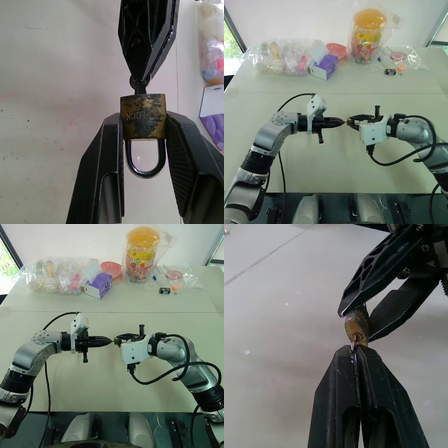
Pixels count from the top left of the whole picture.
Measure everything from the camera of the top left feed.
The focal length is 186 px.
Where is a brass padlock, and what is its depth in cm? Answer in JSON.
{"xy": [142, 116], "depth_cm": 9.0}
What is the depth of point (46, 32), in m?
0.152
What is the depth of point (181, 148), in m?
0.068
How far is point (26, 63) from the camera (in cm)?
13.6
